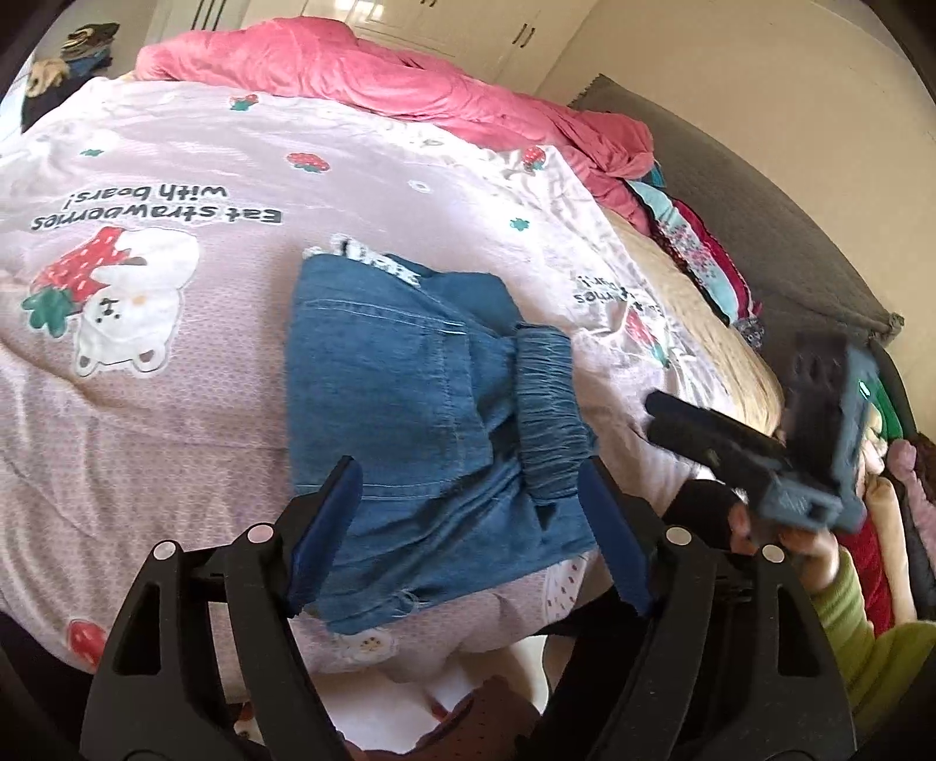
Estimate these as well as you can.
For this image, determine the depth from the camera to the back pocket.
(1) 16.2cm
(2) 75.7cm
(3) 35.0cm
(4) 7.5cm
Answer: (1)
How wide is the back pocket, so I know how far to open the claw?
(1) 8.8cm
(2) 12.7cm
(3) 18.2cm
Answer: (1)
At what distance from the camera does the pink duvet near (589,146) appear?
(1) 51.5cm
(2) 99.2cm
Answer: (2)
